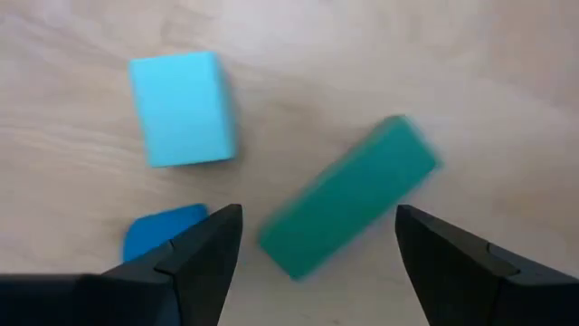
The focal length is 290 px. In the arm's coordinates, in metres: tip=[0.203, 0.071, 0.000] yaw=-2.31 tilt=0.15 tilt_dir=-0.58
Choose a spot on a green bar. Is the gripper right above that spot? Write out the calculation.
Green bar: pixel (348, 196)
Going straight down, the gripper lands at: (319, 209)
Error right in the picture ≈ 0.011 m
Error up in the picture ≈ 0.006 m
Picture right, in the arm's axes = (cos(yaw), sin(yaw)) = (cos(-2.31), sin(-2.31)) = (-0.674, -0.739)
Picture up, in the arm's axes = (-sin(yaw), cos(yaw)) = (0.739, -0.674)
Move = error right * picture right + error up * picture up = 0.011 * (-0.674, -0.739) + 0.006 * (0.739, -0.674) = (-0.003, -0.012) m
New position = tip + move = (0.203, 0.071) + (-0.003, -0.012) = (0.200, 0.059) m
Distance to move = sqrt((-0.003)^2 + (-0.012)^2) = 0.012 m
Lined up (within 0.02 m)? 0.012 < 0.02, so yes
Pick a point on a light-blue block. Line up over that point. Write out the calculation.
Light-blue block: pixel (182, 108)
Going straight down, the gripper lands at: (319, 209)
Error right in the picture ≈ -0.049 m
Error up in the picture ≈ 0.039 m
Picture right, in the arm's axes = (cos(yaw), sin(yaw)) = (cos(-2.31), sin(-2.31)) = (-0.674, -0.739)
Picture up, in the arm's axes = (-sin(yaw), cos(yaw)) = (0.739, -0.674)
Move = error right * picture right + error up * picture up = -0.049 * (-0.674, -0.739) + 0.039 * (0.739, -0.674) = (0.062, 0.010) m
New position = tip + move = (0.203, 0.071) + (0.062, 0.010) = (0.265, 0.081) m
Distance to move = sqrt(0.062^2 + 0.010^2) = 0.063 m
Lined up already (within 0.02 m)? 0.063 >= 0.02, so no
